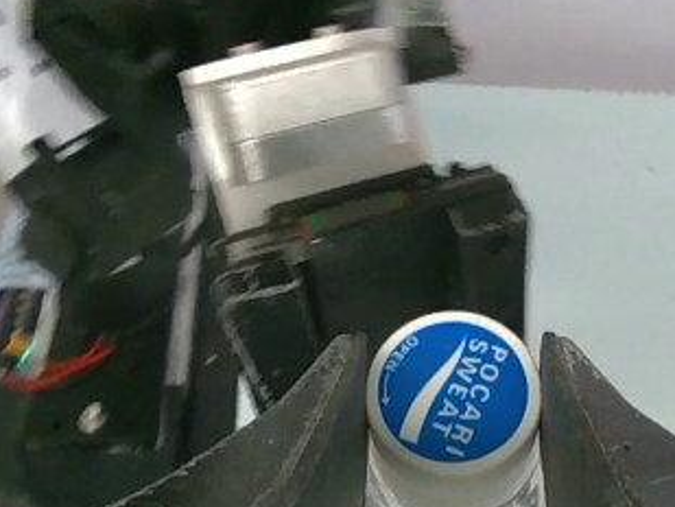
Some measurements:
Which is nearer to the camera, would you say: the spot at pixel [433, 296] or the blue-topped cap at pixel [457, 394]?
The blue-topped cap at pixel [457, 394], I think.

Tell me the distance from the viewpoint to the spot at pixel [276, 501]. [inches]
3.2 in from the camera.

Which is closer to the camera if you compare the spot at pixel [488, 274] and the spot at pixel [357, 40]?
That would be the spot at pixel [357, 40].

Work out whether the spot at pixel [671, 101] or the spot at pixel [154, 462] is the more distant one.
The farther one is the spot at pixel [671, 101].

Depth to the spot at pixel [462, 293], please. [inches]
It's roughly 9.6 in from the lens.

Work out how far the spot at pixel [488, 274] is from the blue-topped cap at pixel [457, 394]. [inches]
Around 4.4 in, point to point.

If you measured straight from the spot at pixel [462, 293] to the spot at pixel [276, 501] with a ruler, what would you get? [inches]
Just about 6.7 in.

